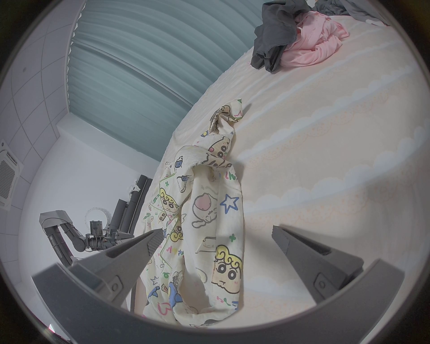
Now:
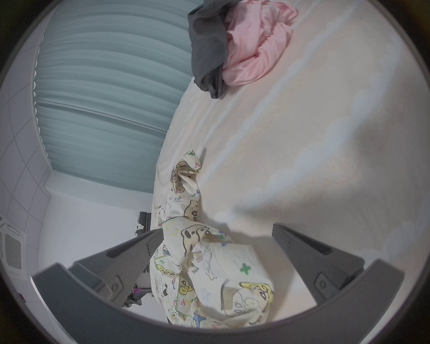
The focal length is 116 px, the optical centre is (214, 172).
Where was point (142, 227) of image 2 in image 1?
[138, 189]
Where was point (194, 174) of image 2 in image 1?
[233, 122]
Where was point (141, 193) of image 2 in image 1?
[148, 157]
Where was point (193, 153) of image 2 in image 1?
[241, 101]
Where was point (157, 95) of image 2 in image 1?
[196, 69]
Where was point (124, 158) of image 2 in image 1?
[144, 118]
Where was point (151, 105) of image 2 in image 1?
[187, 75]
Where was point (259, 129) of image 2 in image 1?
[307, 89]
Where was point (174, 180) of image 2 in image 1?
[213, 120]
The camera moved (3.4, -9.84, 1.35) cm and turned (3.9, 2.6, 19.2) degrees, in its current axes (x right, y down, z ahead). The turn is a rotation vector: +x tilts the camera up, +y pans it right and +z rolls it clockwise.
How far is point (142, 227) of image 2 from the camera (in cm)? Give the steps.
Same point in image 1: (138, 189)
Lens distortion: too large to triangulate
Depth by eye ≈ 192.5 cm
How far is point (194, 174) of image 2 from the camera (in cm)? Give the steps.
Same point in image 1: (233, 122)
Lens distortion: small
Without the rotation = (233, 122) rotated by (-3.9, -2.6, -19.2) degrees = (212, 129)
Shift in y = 129 − 174 = -45 px
Pixels from centre = 129 − 172 = -43 px
Depth = (focal length × move down − pixels from centre × move ahead) / shift = (116 × (-9.84) − (-43) × 1.35) / (-45) = (-1141.44 − (-58.05)) / (-45) = -1083.39 / (-45) = 24.1 cm
